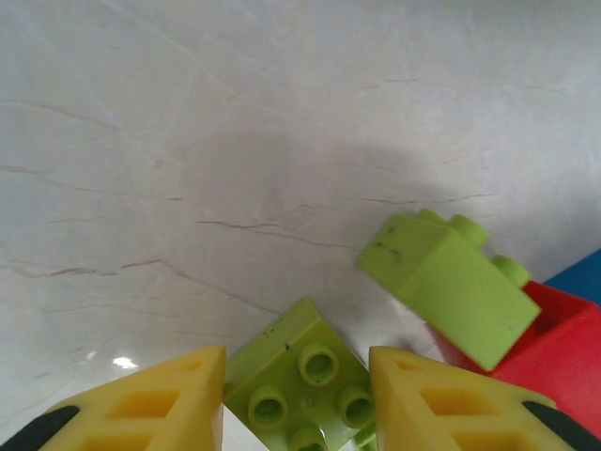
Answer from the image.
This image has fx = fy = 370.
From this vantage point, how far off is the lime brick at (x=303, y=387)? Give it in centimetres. Roughly 8.9cm.
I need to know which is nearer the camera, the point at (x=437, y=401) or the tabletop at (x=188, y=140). The closer one is the point at (x=437, y=401).
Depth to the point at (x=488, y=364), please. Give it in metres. It's 0.085m away.
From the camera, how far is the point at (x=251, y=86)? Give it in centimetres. I'd say 9.8cm.
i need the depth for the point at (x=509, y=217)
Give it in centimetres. Around 11.5cm.
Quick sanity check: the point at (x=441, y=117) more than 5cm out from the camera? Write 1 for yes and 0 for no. 1
